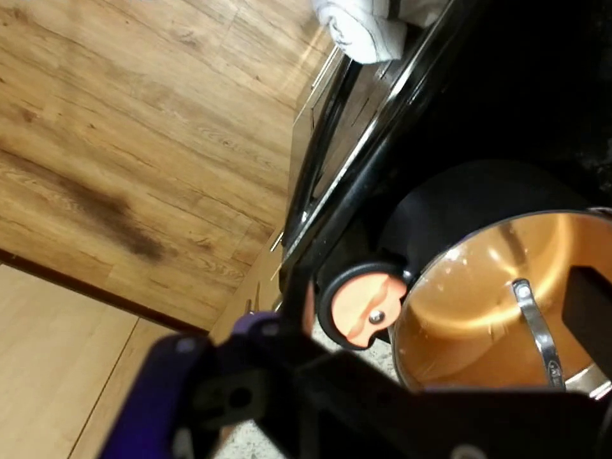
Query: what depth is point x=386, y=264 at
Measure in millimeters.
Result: Around 330 millimeters
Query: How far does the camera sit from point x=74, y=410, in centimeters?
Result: Around 119.2 centimeters
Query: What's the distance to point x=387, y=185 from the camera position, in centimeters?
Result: Around 46.7 centimeters
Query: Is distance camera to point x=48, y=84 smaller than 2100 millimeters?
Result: Yes
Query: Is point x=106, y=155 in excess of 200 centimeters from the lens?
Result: No
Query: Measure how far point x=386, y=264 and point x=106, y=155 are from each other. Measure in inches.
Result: Around 50.7 inches
